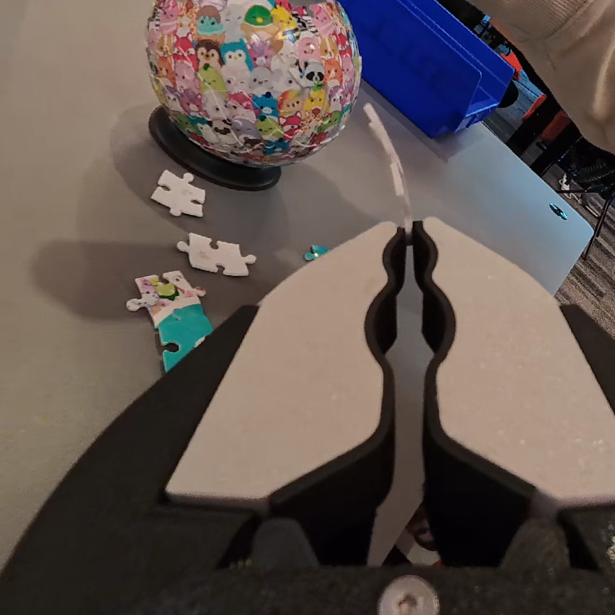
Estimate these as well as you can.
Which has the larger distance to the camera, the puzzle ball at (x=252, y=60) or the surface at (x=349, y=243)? The puzzle ball at (x=252, y=60)
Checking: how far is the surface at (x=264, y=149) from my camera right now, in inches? 12.0 in
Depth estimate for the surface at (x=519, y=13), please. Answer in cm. 30.3 cm
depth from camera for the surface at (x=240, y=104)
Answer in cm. 27.9 cm
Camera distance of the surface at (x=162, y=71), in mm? 293 mm
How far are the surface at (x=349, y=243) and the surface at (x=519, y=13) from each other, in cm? 29.8 cm
